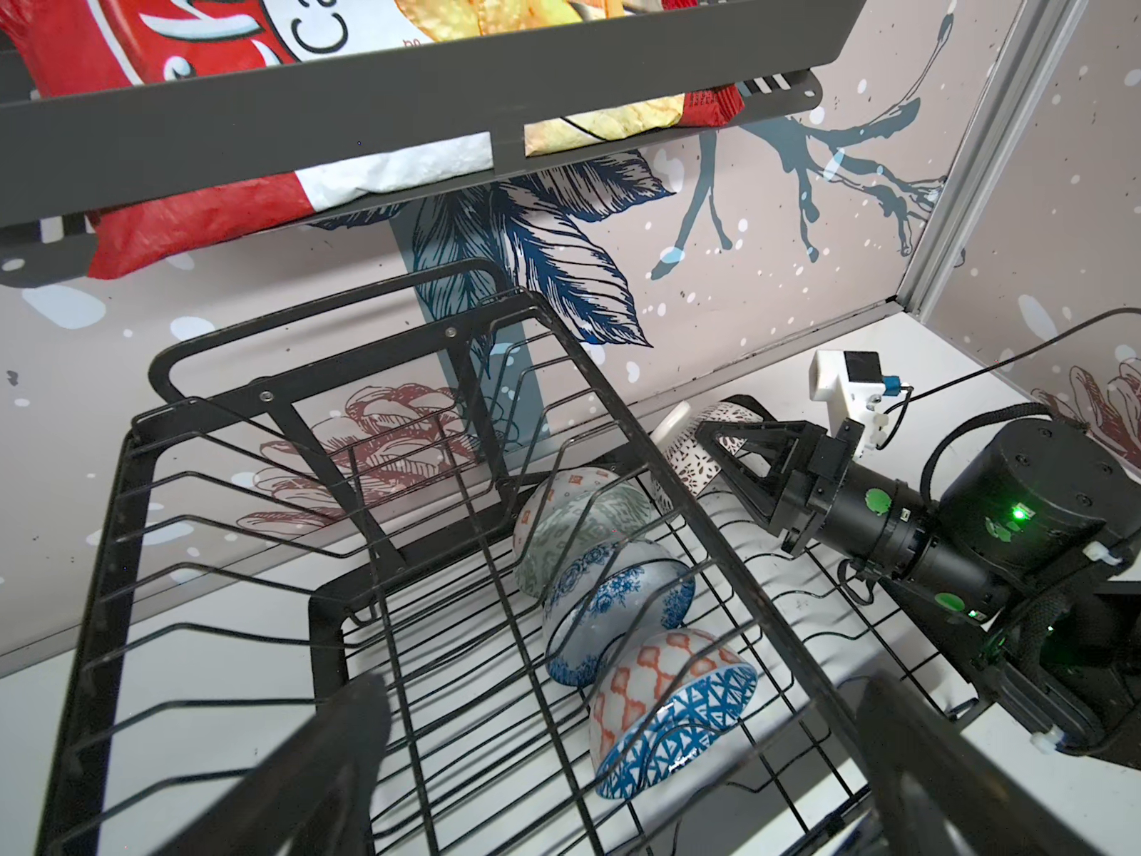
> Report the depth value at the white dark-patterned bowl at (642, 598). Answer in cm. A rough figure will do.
About 31 centimetres.
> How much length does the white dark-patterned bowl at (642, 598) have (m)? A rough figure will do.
0.10 metres.
